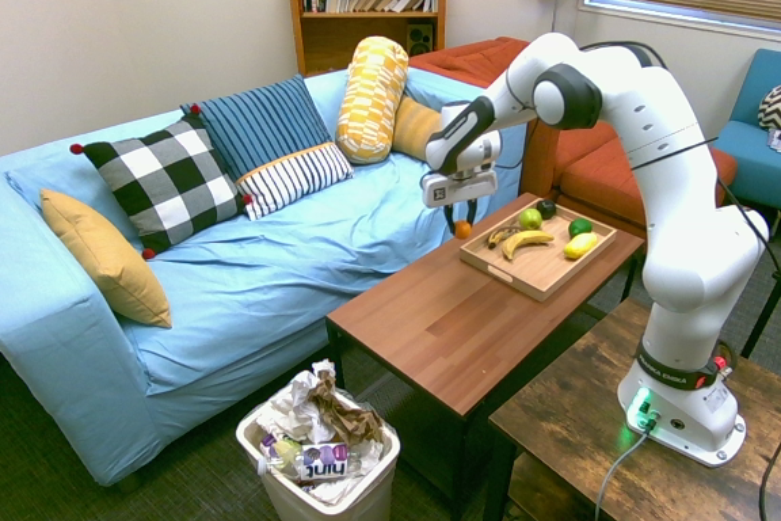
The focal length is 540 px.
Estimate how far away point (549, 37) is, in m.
0.917
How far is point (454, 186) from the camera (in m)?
1.340
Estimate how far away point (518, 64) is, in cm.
94.7
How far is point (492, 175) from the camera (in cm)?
135.6
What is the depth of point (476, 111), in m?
1.029
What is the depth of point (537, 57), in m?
0.908
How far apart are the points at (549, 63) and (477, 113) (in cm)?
17.4
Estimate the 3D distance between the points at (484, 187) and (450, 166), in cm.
24.8
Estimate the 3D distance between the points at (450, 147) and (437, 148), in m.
0.040
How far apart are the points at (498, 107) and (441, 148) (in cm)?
17.4
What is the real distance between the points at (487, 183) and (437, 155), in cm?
25.9
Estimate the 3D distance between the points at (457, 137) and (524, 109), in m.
0.157
